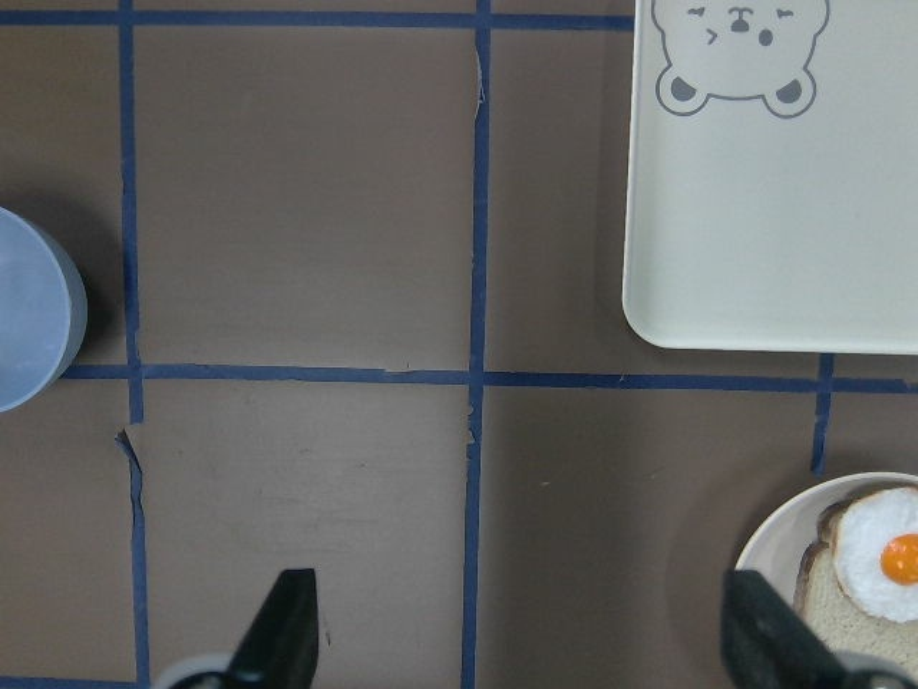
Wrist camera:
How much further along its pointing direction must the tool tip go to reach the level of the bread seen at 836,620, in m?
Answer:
0.288 metres ahead.
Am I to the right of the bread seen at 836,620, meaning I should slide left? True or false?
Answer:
False.
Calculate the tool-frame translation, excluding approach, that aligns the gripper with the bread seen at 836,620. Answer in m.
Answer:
It's 0.247 metres right and 0.167 metres down.
